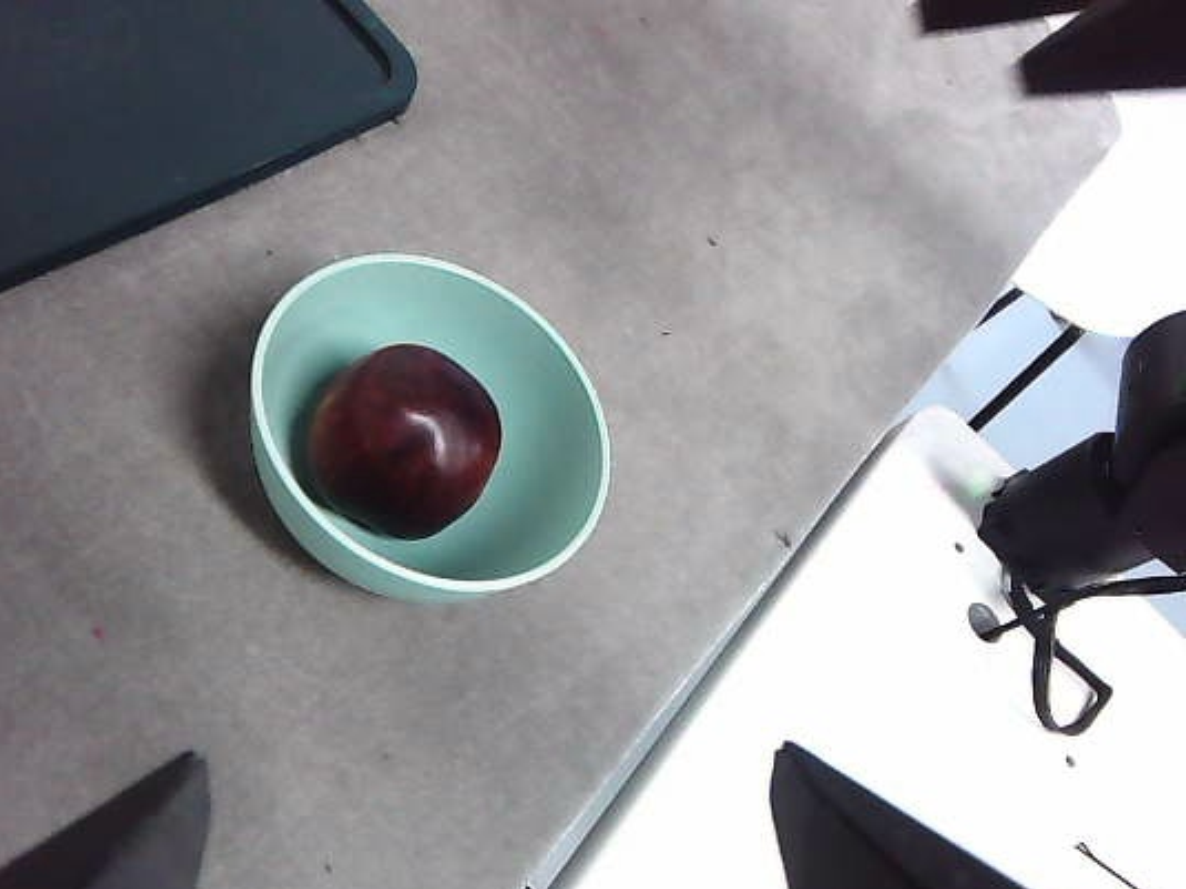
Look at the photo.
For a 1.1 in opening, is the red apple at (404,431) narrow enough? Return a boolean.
false
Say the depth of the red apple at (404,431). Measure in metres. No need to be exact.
In this image, the depth of the red apple at (404,431) is roughly 0.31 m.
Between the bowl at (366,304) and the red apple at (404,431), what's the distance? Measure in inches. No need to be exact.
The segment joining the bowl at (366,304) and the red apple at (404,431) has a length of 3 in.
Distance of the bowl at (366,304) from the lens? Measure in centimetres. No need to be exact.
The bowl at (366,304) is at a depth of 35 cm.
